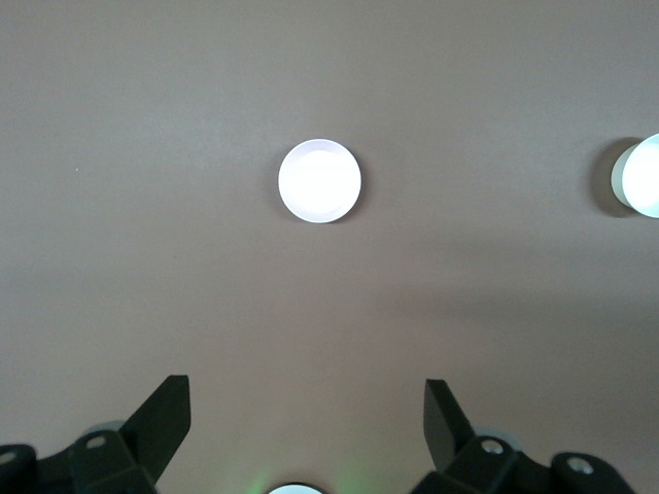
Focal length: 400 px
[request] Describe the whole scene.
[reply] The camera looks at a plain, greyish-beige surface with a few round, bright white objects spaced apart on it. One is fully in view near the upper middle, while others are cut off by the right and bottom edges. Black gripper fingers come in from the lower corners, and there is a faint green tint near the bottom edge.
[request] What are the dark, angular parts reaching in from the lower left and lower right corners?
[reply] They are the fingers of the gripper.
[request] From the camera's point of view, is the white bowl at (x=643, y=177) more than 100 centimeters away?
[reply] no
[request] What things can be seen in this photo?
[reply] Three round white objects on a plain greyish surface, and two black gripper fingers.
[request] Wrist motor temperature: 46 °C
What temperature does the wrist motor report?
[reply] The wrist motor reports 46 °C.
